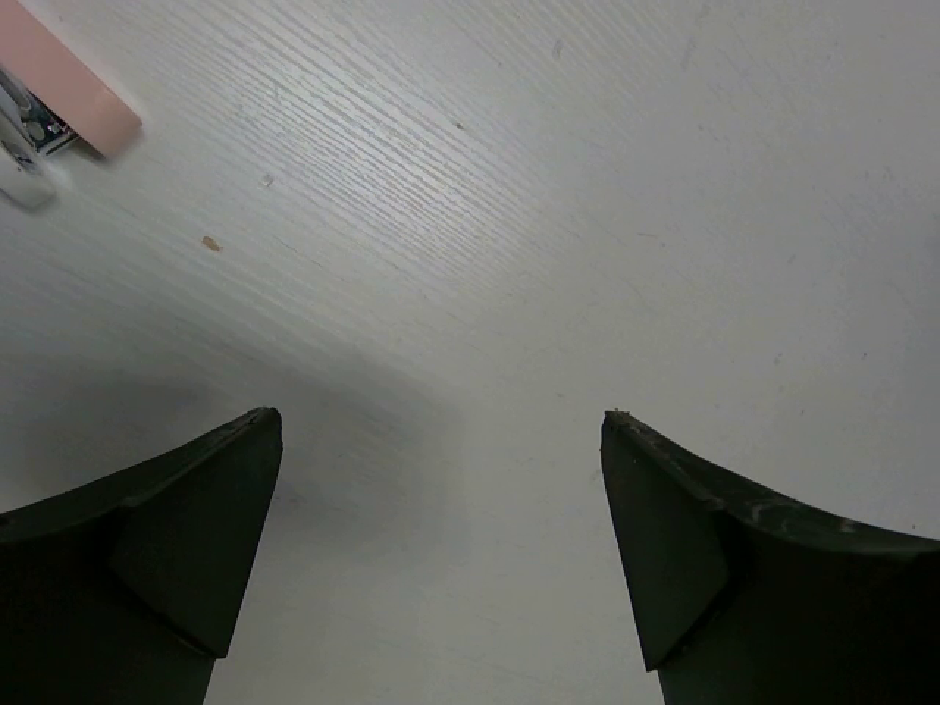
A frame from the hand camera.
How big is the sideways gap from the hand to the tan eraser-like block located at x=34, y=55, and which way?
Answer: Left 4.3 inches
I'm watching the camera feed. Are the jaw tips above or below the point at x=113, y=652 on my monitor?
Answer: Above
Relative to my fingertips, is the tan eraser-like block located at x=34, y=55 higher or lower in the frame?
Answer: Higher
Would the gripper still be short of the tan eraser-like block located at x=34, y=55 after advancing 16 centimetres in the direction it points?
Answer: No
